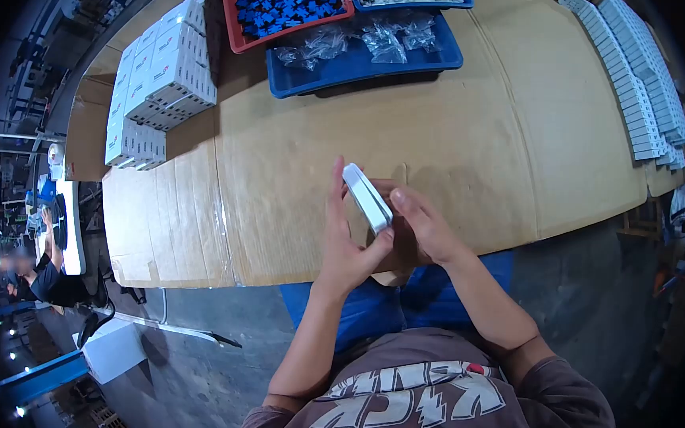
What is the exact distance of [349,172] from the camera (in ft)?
0.99

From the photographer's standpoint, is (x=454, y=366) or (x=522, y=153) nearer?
(x=454, y=366)

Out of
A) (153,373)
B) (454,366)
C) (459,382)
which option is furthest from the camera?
(153,373)

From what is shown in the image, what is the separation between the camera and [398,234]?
1.253 ft

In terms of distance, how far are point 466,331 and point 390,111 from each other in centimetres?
41.6

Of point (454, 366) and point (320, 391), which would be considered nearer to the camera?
point (454, 366)

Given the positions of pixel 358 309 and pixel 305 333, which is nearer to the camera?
pixel 305 333

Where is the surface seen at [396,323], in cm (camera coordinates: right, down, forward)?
(9.9, 19.6, 40.2)

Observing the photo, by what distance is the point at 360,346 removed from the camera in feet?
1.26

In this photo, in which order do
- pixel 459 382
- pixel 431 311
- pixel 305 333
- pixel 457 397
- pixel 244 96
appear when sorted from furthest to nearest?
1. pixel 244 96
2. pixel 431 311
3. pixel 305 333
4. pixel 459 382
5. pixel 457 397

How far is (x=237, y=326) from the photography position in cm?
127.9

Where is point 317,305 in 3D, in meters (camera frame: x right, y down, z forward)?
(-0.036, 0.133, 0.336)

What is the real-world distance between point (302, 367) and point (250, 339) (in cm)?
120.0

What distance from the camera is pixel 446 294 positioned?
401 millimetres

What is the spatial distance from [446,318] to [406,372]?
0.14m

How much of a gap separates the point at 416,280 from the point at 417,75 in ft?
1.31

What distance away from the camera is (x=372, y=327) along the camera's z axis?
41.2 cm

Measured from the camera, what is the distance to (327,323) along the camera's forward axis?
33.9 centimetres

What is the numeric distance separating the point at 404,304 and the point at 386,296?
0.05 m

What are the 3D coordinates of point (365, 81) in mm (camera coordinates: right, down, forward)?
(44, -244, 404)

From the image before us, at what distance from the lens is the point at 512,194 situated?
37.0 cm

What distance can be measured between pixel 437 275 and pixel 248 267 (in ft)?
1.21

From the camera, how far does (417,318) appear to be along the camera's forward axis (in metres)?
0.40
